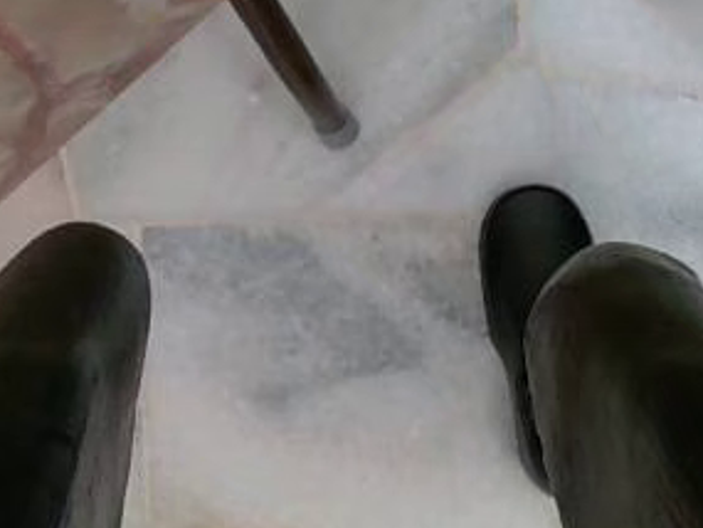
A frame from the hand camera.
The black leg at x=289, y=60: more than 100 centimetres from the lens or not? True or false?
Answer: false
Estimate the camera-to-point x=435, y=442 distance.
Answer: 67 centimetres
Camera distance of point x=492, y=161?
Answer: 65 centimetres
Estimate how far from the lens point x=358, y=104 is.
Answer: 65 centimetres
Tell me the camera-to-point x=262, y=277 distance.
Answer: 67 centimetres
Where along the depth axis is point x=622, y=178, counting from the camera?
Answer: 64 centimetres
